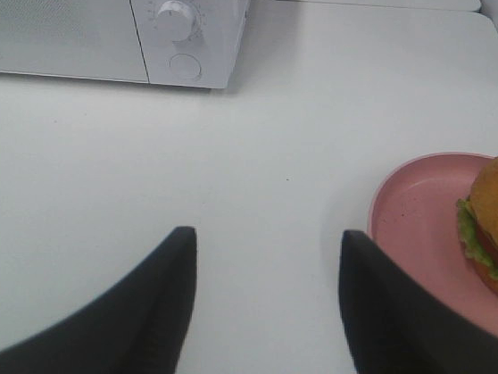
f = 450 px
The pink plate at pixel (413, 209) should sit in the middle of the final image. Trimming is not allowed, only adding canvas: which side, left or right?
right
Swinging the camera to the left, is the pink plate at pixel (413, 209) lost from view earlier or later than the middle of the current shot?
earlier
